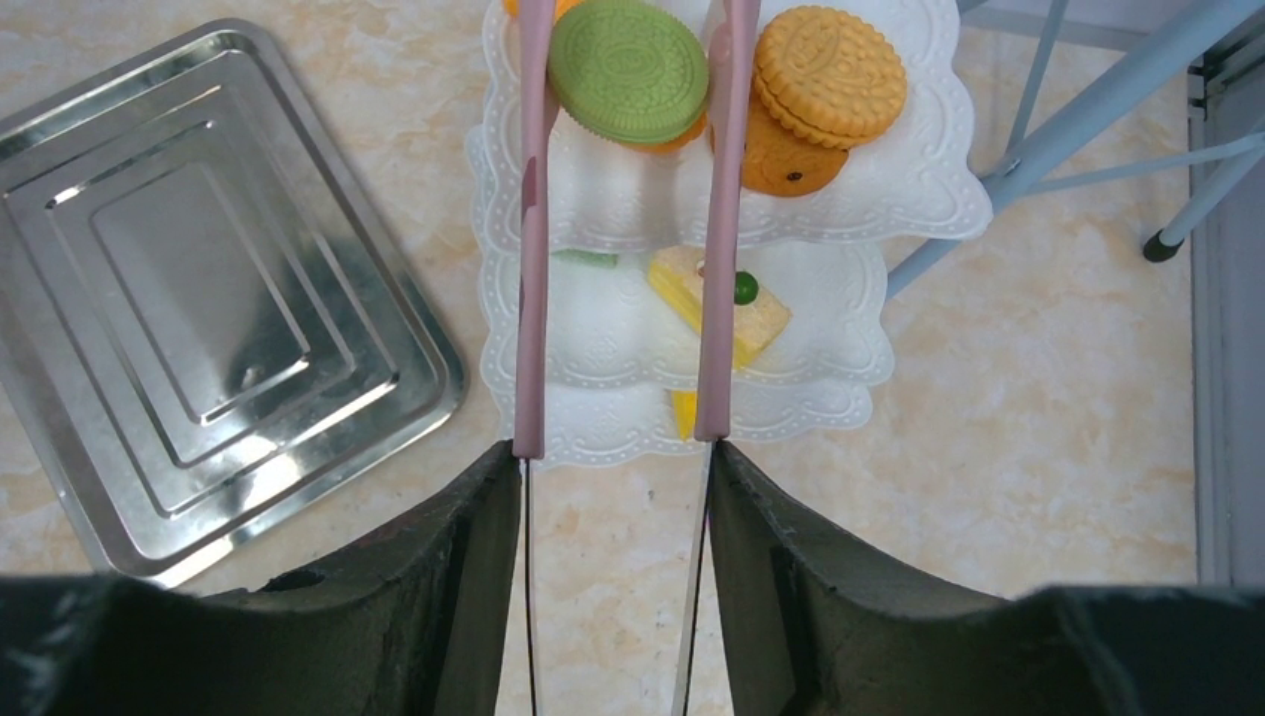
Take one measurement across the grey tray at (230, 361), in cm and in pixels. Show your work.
Actual size ≈ 26.4 cm
Edges: (12, 397), (363, 196)
Size in the image = √((363 - 12)² + (397 - 196)²) = 404 px
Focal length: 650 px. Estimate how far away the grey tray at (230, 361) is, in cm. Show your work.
Depth = focal length · actual size / size in the image = 650 · 26.4 / 404 = 42.5 cm
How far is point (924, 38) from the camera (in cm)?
19.8
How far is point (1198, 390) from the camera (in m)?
0.460
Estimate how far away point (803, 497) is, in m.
0.435
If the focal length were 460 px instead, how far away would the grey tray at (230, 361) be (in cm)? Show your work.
Depth = focal length · actual size / size in the image = 460 · 26.4 / 404 = 30.1 cm
